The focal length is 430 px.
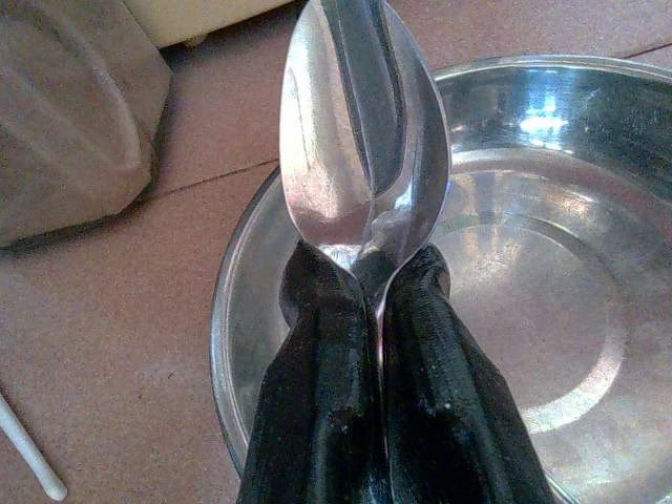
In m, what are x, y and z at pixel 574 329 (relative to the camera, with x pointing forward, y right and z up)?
(0.130, 0.073, -0.024)

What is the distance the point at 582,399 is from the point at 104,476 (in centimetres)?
15.8

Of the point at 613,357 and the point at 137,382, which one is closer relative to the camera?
the point at 613,357

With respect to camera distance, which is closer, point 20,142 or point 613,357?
point 613,357

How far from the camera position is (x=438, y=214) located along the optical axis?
100mm

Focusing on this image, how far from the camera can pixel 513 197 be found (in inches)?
6.09

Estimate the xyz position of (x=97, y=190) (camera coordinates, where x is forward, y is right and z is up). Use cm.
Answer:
(17.7, -10.3, 2.6)

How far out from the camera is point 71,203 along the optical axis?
0.585ft

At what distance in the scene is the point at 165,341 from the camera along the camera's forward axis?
16.7 cm

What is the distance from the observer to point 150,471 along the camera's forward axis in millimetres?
143

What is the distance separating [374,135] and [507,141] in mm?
74

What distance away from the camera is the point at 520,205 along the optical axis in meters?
0.15

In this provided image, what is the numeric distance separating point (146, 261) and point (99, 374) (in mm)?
51

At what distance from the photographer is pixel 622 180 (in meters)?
0.14

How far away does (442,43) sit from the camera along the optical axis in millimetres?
210

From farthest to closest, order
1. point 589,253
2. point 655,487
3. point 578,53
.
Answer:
point 578,53 > point 589,253 > point 655,487

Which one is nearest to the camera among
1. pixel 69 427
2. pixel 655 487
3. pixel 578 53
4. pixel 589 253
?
pixel 655 487

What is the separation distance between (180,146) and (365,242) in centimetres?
16.3

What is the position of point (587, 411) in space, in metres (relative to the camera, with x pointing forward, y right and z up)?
(0.118, 0.069, -0.045)

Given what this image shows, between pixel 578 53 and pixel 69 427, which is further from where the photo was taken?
pixel 578 53

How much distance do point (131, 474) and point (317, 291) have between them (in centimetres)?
11.4

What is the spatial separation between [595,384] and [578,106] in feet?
0.29

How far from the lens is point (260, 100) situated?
22.6cm
